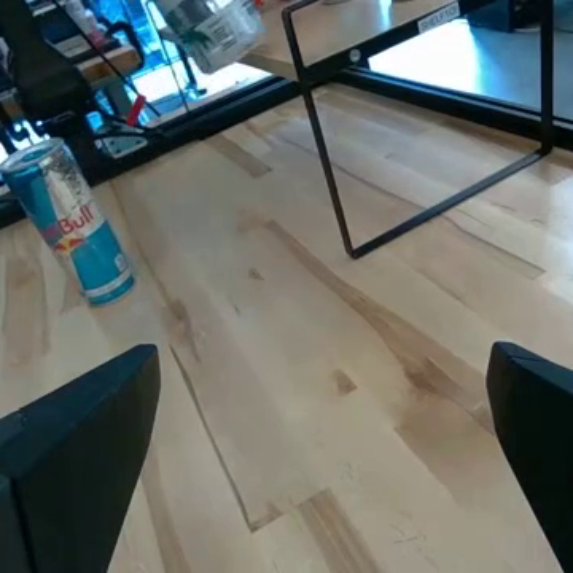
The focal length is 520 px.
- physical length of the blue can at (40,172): 140mm
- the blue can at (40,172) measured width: 50mm
